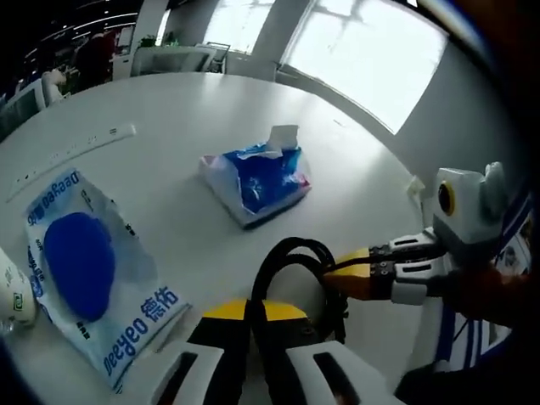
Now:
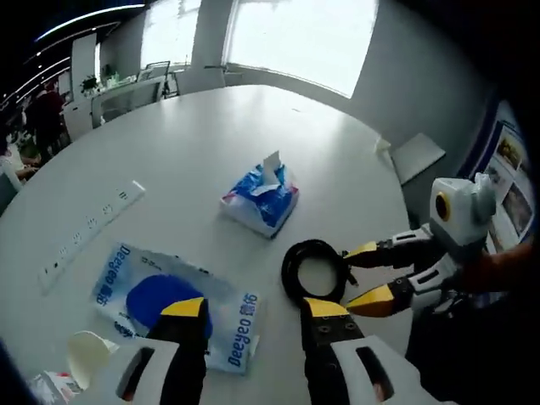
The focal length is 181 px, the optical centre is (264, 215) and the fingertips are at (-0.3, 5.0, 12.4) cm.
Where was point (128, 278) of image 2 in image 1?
[63, 208]
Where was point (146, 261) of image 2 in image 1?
[84, 195]
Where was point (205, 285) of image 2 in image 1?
[122, 248]
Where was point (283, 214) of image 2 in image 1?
[275, 203]
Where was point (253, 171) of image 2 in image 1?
[258, 145]
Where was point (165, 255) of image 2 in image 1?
[103, 195]
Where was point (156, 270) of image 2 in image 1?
[88, 209]
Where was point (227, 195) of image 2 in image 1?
[212, 156]
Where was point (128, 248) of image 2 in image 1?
[78, 177]
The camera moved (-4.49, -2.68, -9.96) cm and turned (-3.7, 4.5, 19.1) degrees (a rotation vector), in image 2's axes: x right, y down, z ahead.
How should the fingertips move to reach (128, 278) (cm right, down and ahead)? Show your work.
In image 1: (63, 208)
Lens distortion: too large to triangulate
Depth by eye ≈ 19.1 cm
Right of the camera ≈ -19.3 cm
Down from the camera ≈ 9.0 cm
Offset = (right, down, depth) - fingertips = (-19.3, 9.0, 19.1) - (-0.3, 5.0, 12.4) = (-19.0, 4.0, 6.7) cm
Between the fingers? no
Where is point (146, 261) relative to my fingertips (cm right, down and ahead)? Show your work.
In image 1: (84, 195)
Lens distortion: too large to triangulate
Depth by eye ≈ 21.6 cm
Right of the camera ≈ -17.1 cm
Down from the camera ≈ 6.7 cm
Offset = (right, down, depth) - fingertips = (-17.1, 6.7, 21.6) - (-0.3, 5.0, 12.4) = (-16.8, 1.7, 9.2) cm
Between the fingers? no
